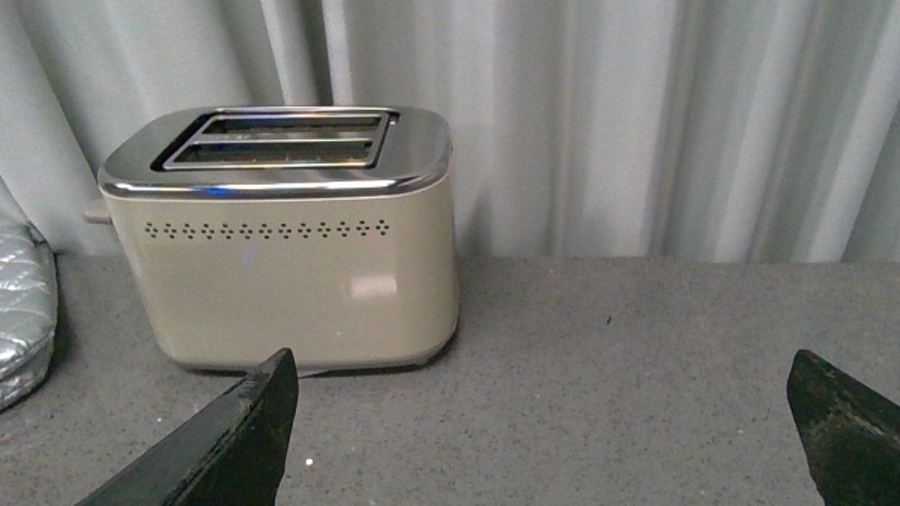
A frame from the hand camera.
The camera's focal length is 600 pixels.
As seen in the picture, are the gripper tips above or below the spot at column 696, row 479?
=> The gripper tips appear above the spot at column 696, row 479 in the picture.
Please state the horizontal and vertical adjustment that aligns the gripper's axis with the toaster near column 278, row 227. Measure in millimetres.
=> It's 147 mm to the left and 132 mm down in the gripper's frame.
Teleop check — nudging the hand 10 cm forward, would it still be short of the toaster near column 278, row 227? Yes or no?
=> Yes.
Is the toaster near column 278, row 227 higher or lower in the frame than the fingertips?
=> In the frame, the toaster near column 278, row 227 appears higher than the fingertips.
